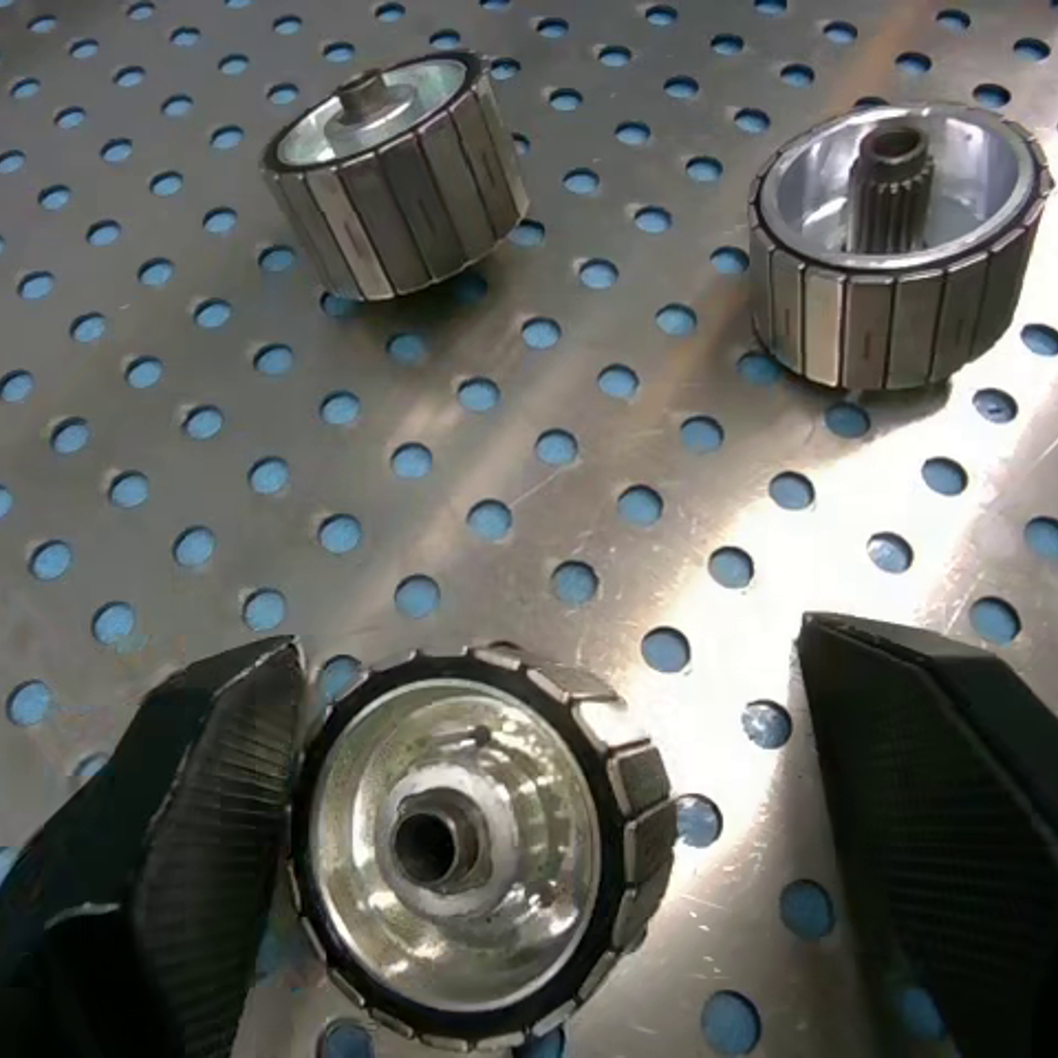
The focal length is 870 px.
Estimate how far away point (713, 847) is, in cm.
10.0
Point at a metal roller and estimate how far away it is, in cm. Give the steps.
Pixel: (395, 181)
Endpoints: (296, 229), (503, 126)
Size in pixels = sqrt((503 - 296)^2 + (229 - 126)^2) = 231 px
Actual size: about 3.4 cm
Distance from the camera = focal length * actual size / size in pixels = 870 * 3.4 / 231 = 12.8 cm
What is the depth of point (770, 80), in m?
0.157
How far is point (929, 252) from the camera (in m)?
0.106
